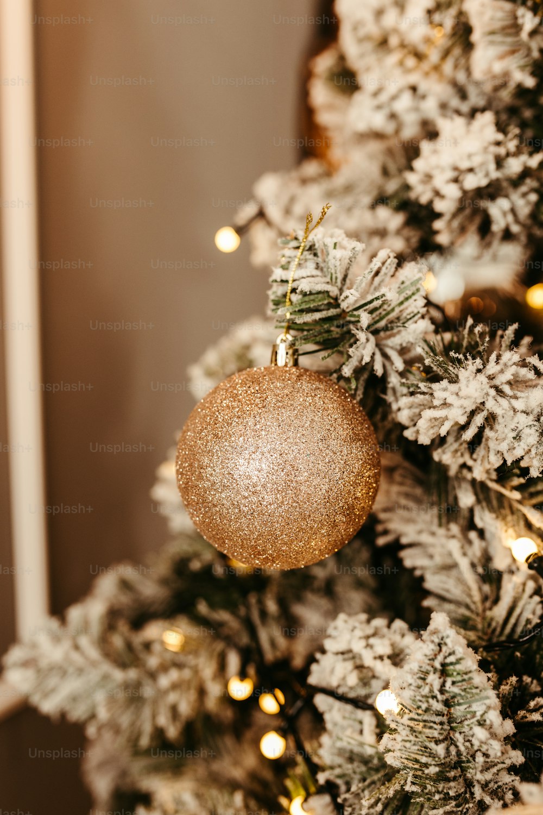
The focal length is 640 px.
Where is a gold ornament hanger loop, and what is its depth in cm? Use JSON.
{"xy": [285, 339], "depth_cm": 26.7}
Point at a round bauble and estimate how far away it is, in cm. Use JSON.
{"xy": [278, 466], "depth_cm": 23.6}
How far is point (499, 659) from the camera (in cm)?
26.4
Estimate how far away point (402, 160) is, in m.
0.357
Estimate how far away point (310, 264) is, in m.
0.256
